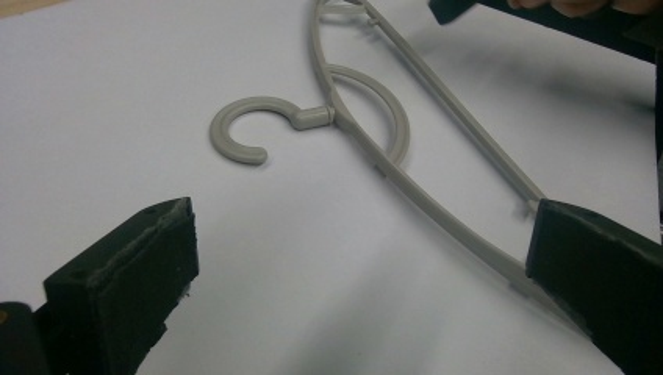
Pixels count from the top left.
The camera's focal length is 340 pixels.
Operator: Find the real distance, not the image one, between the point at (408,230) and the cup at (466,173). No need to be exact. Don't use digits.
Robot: Not visible
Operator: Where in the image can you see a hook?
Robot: (221,130)
